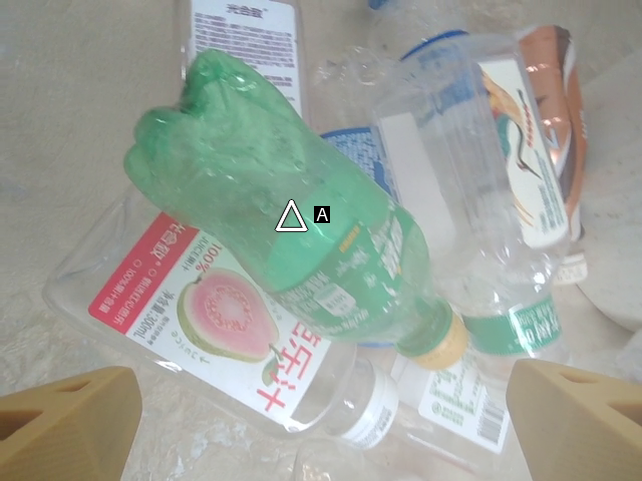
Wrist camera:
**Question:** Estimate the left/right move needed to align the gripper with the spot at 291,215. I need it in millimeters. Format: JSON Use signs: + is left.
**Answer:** {"left_mm": 10}

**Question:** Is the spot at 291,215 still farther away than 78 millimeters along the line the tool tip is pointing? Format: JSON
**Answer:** {"result": false}

